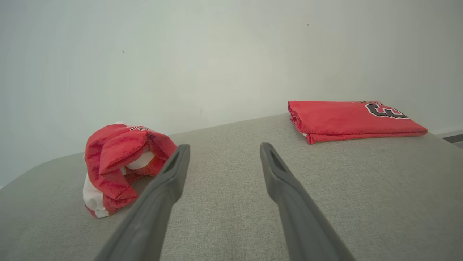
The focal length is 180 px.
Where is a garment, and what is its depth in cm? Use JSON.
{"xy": [115, 159], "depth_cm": 21.9}
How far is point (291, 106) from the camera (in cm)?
40.9
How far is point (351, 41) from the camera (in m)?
0.525
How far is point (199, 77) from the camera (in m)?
0.575
